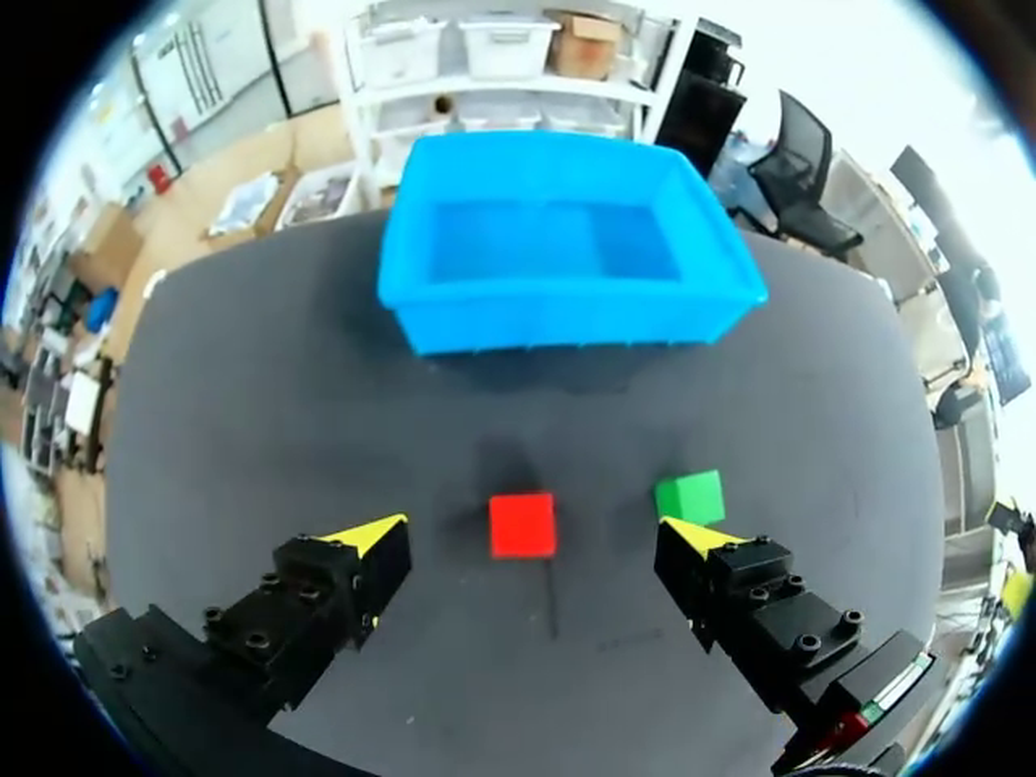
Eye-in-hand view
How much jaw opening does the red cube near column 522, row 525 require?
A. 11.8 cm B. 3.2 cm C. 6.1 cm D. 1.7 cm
B
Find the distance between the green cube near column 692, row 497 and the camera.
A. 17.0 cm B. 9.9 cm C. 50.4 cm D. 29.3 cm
A
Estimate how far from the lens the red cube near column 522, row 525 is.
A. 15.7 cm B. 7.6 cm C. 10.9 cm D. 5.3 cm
A
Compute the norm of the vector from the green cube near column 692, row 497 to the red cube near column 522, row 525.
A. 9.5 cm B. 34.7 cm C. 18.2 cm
A
